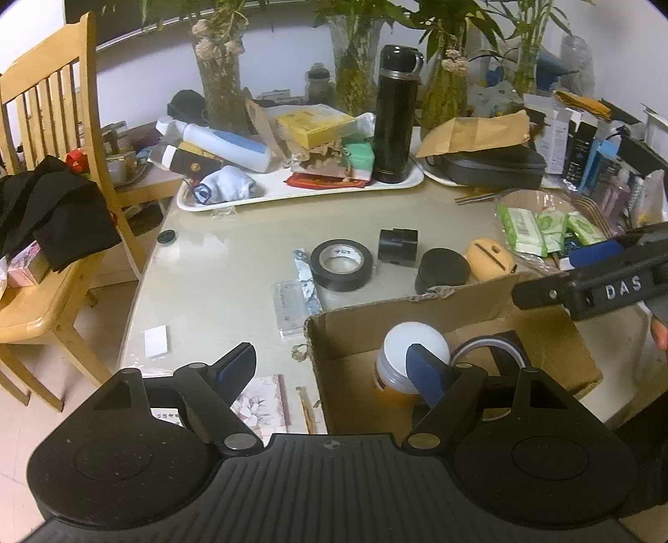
As seen in the photo, which lies farther from the camera: the black flask near (395, 117) or the orange pouch near (489, 257)? Tell me briefly.
Answer:
I'd go with the black flask.
Hey, which is nearer the camera, the white tray near (292, 190) or the black tape roll near (341, 265)? Tell me briefly.
Answer:
Going with the black tape roll.
Find out if the black round case near (443, 270) is farther than 600mm from the camera
Answer:
No
Depth to the surface at (128, 238), please. Tell me briefly.
Answer:
I'd estimate 653mm.
Is the black block near (399, 247) at less than 200mm from the camera?
Answer:
No
Find the depth of the surface at (251, 187). Tell me briefly.
Answer:
Close to 454mm.
